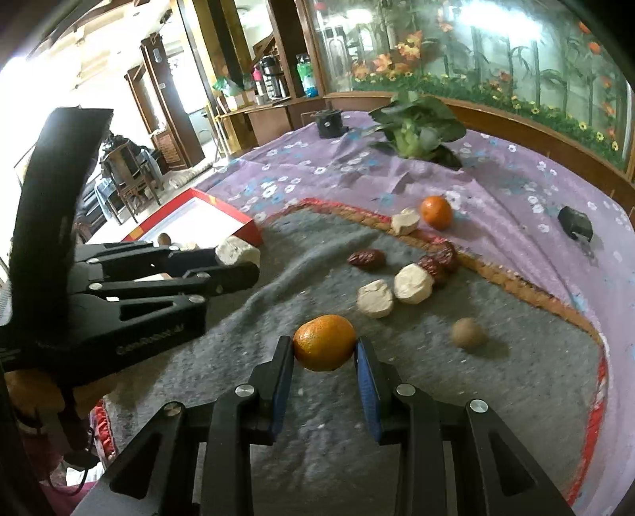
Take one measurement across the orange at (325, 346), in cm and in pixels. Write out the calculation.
Physical span ≈ 2.7 cm
Edges: (321, 316), (329, 370)
Apparent span = √((329 − 321)² + (370 − 316)²) = 55 px
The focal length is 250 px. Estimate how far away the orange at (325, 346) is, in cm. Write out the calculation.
Depth = focal length × physical span ÷ apparent span = 250 × 2.7 ÷ 55 = 12.3 cm
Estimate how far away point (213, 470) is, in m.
0.043
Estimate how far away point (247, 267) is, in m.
0.155
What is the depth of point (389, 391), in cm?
7.8
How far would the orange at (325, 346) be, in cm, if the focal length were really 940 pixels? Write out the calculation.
Depth = focal length × physical span ÷ apparent span = 940 × 2.7 ÷ 55 = 46.1 cm
